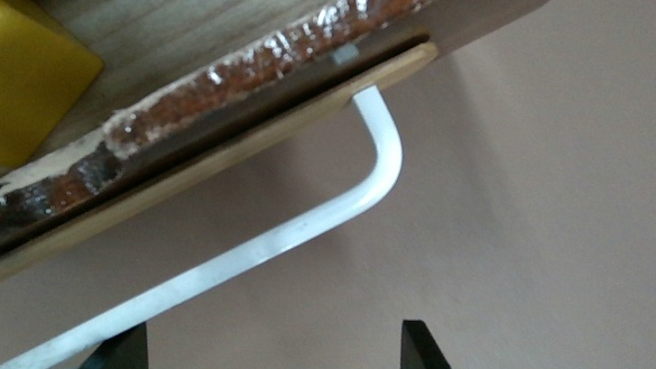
Query: Q: lateral offset of the smooth white bar handle from the end effector's fingertips.
a) 0.025 metres left b) 0.025 metres right
Result: b
